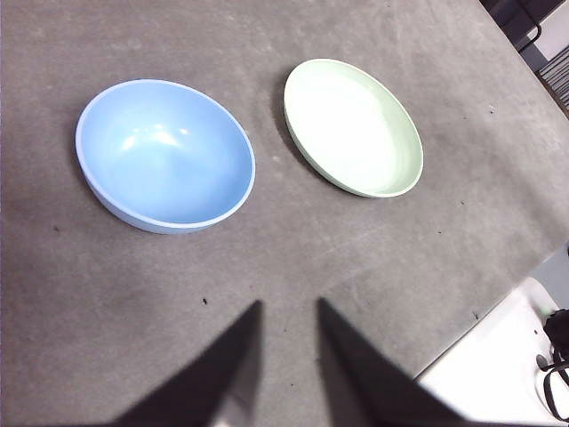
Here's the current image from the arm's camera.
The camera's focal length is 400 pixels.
In which direction and by how much should the end effector translate sideways to align with the green plate @ (350, 128)? (in millimetres) Roughly is fine. Format: JSON Positive means right.
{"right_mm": 75}
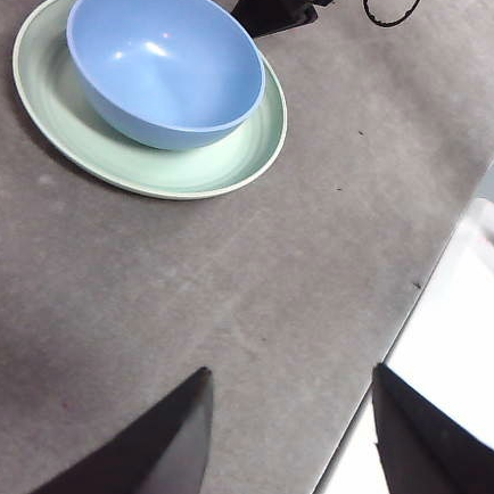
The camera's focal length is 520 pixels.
In which direction and by how much should the end effector translate sideways to align with the blue bowl @ (170, 68)? (in millimetres) Roughly is fine. Format: JSON Count right as positive.
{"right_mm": -102}
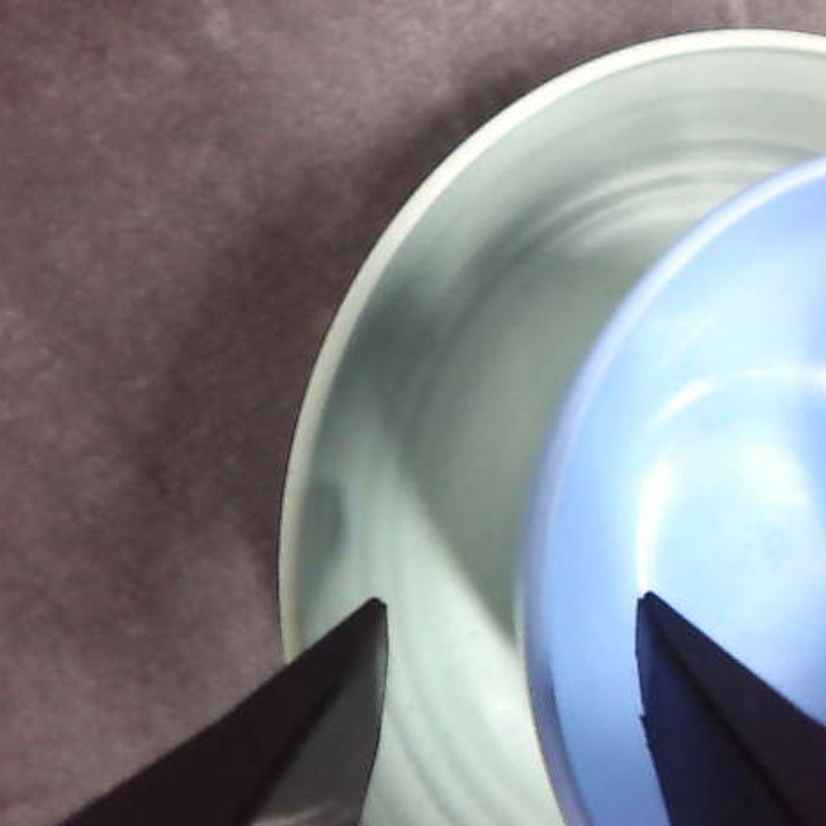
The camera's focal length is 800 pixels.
In which direction and by how much should the end effector translate sideways to align with the blue bowl @ (810, 444)? (in millimetres) Roughly is fine. Format: JSON Use signs: + is right.
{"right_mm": 61}
